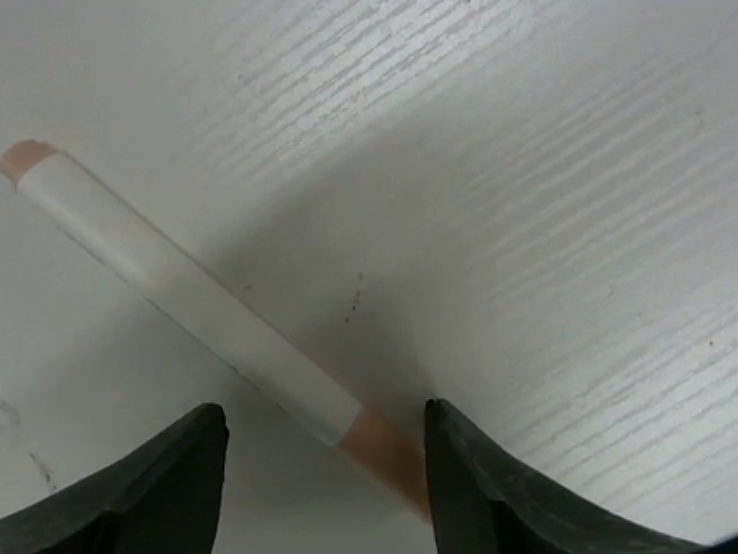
what's the real distance the pen seen at [198, 310] to the flat matte white tabletop seen at [610, 160]
Report lengths in millimetres. Answer: 94
how far is it the surface at [344, 55] to the surface at [644, 55]
Report lengths in millimetres. Answer: 59
Could you work out the distance between the surface at [730, 376] and the surface at [690, 486], in millimetres? Answer: 28
What's the distance between the surface at [664, 524] and the surface at [437, 365], in millimetres? Answer: 68
Depth estimate for the flat matte white tabletop seen at [610, 160], please. Report lengths in millimetres. Answer: 138
Compute the depth of the pen seen at [198, 310] in camera coordinates. Report lengths in millimetres. Answer: 148
What depth does the camera see the surface at [431, 275] at, in millimetres? Answer: 145
What distance is the surface at [730, 376] from the camera at, in millimetres? Answer: 147
